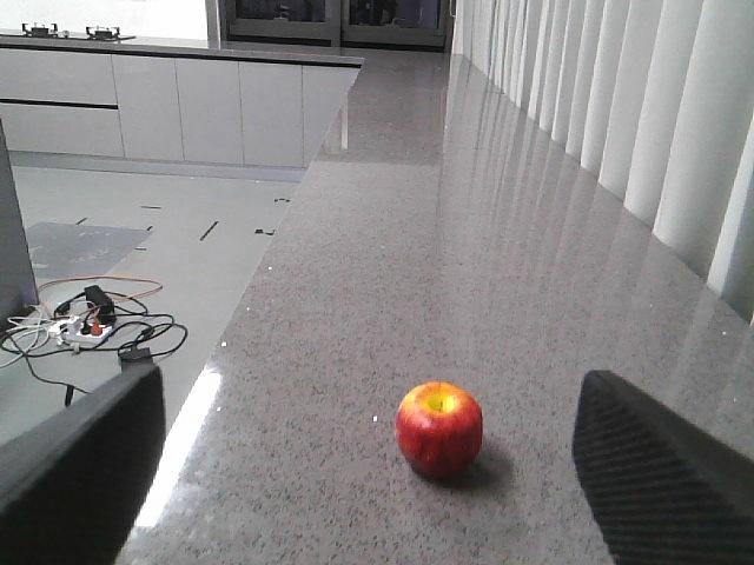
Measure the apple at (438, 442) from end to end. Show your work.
Actual size ~ 7.7 cm
Opposite edges: (438, 381), (438, 479)
Apparent size = 479 - 381 = 98 px
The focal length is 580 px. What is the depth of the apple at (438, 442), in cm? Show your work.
Distance from the camera = focal length * actual size / apparent size = 580 * 7.7 / 98 = 45.6 cm
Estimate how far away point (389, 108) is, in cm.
203.9
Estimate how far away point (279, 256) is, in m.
0.882
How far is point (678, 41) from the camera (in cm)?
97.2
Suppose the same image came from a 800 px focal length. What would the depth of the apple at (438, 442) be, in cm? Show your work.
Distance from the camera = focal length * actual size / apparent size = 800 * 7.7 / 98 = 62.9 cm
